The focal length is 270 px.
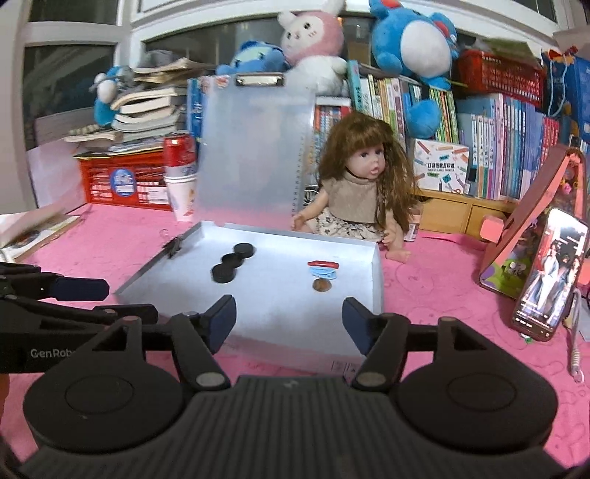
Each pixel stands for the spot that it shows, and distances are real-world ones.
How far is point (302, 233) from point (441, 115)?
1.266 feet

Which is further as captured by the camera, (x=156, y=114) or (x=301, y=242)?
(x=156, y=114)

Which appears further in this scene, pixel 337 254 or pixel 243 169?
pixel 243 169

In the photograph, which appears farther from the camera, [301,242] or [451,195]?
[451,195]

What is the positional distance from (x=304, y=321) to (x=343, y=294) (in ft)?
0.229

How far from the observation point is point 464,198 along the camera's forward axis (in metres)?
0.462

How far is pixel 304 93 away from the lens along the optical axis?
461 millimetres

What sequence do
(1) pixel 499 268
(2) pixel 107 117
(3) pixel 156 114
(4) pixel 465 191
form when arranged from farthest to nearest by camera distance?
(2) pixel 107 117 > (3) pixel 156 114 > (4) pixel 465 191 > (1) pixel 499 268

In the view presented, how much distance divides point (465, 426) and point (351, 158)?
41.2cm

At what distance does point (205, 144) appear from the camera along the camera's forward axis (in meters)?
0.514

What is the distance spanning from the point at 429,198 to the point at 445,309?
0.835 ft

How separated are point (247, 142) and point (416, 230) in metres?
0.356

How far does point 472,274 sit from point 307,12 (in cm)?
65.9

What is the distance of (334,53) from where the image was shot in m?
0.505

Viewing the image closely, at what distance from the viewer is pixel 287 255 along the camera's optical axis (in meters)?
0.418

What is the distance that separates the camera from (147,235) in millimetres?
478

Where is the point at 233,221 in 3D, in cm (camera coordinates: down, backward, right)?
(-2.6, -51.7, -11.2)

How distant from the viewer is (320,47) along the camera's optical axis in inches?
19.36

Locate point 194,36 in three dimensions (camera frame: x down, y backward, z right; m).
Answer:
(-0.612, -0.647, -0.302)

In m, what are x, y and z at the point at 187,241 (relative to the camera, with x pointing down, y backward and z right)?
(0.012, -0.421, -0.168)

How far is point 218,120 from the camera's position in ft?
1.651

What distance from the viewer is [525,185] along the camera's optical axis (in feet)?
1.462

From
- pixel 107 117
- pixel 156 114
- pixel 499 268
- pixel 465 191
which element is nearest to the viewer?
pixel 499 268
